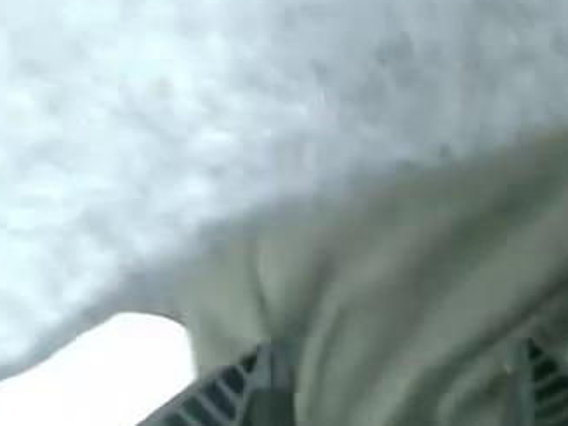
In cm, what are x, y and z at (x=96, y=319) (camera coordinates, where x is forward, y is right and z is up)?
(20.7, -4.8, -2.7)

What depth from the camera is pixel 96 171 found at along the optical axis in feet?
0.673

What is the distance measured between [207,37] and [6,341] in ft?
0.315

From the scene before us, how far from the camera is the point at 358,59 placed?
189mm

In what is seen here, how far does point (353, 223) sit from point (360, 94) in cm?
3.1

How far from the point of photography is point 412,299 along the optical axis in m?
0.183

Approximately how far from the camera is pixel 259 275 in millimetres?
192

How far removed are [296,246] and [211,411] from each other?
0.084 metres

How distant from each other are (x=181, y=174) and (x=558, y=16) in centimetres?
9.8

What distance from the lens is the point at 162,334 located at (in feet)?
0.602

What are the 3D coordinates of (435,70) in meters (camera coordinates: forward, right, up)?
(0.185, 0.036, 0.034)

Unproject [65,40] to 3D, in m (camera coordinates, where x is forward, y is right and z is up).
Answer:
(0.205, -0.055, 0.044)

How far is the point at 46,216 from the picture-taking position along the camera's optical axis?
0.685 feet

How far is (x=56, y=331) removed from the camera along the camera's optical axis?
0.209 m

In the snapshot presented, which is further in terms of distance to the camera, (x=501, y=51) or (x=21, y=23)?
(x=21, y=23)

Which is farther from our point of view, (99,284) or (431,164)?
(99,284)

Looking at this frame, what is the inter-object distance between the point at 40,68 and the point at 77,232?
0.043 m

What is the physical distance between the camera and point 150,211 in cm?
20.2

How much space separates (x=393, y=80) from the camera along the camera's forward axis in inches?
7.37

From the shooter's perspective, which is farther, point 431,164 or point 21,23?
point 21,23
